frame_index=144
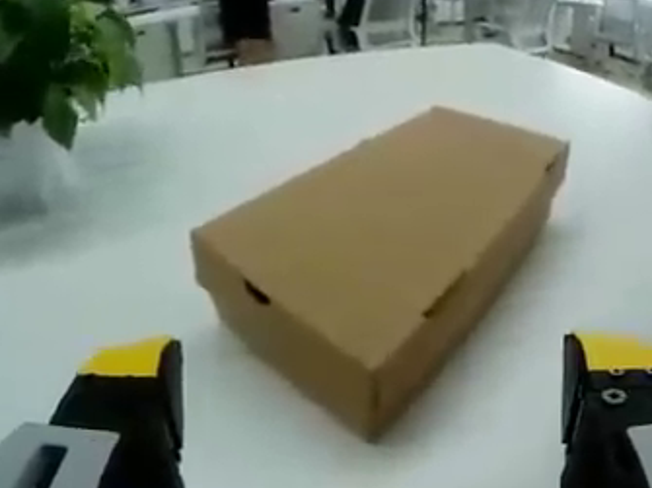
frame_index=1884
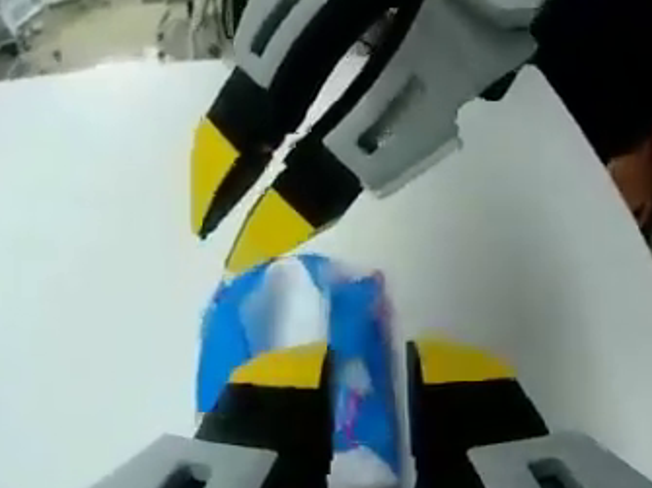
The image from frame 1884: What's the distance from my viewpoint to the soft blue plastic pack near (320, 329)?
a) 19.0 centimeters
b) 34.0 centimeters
a)
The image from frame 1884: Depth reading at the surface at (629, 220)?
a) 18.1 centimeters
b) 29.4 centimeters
b)
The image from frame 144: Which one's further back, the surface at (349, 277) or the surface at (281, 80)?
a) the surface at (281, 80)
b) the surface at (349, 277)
a)
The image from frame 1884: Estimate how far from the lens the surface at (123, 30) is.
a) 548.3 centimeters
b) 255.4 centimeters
b)
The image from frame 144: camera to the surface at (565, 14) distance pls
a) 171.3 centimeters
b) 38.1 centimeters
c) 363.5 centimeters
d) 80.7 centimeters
c)
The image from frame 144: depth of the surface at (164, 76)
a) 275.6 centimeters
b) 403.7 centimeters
a)
